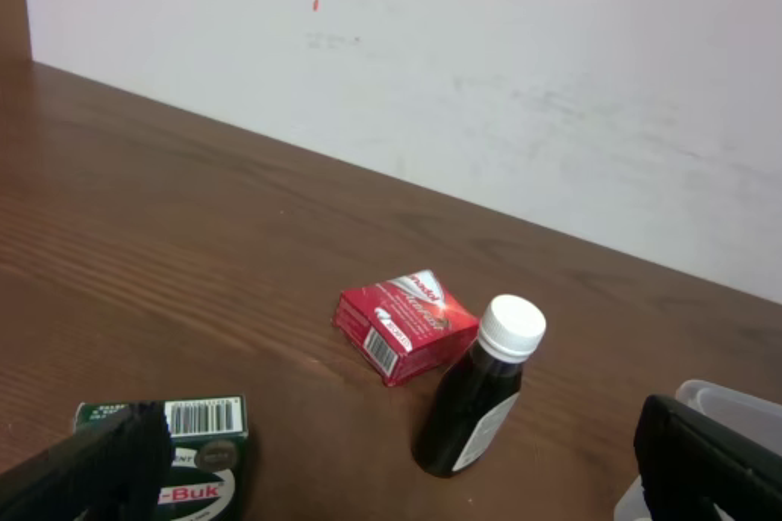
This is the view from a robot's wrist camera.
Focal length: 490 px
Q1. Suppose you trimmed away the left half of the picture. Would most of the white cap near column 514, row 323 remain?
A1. yes

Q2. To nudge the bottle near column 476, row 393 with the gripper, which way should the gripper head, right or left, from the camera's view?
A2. right

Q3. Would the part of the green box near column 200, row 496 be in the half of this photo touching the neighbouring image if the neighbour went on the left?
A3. yes

